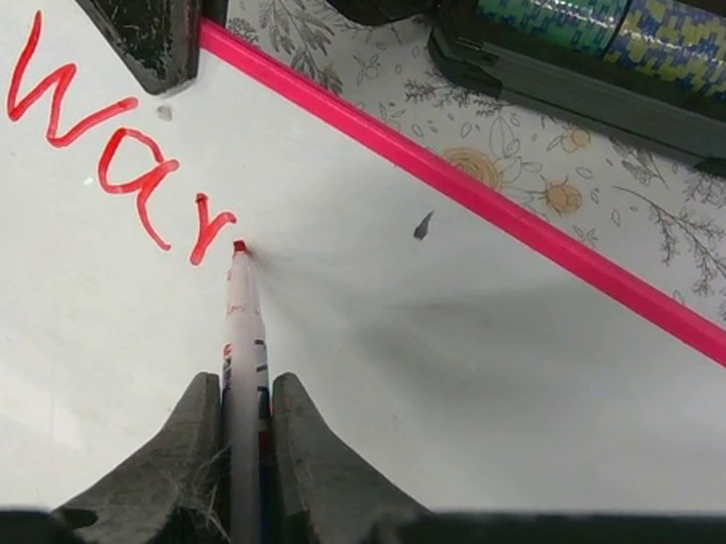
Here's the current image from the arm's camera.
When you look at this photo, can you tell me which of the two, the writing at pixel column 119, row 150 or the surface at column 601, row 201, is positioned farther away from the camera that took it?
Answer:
The surface at column 601, row 201.
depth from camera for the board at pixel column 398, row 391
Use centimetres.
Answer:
20.4 centimetres.
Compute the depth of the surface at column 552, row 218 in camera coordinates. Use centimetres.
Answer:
41.6 centimetres.
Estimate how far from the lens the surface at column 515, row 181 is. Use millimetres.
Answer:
419 millimetres.
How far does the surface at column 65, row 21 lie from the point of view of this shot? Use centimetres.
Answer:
18.3 centimetres.
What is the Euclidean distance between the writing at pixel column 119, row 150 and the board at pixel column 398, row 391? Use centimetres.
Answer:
10.6 centimetres.
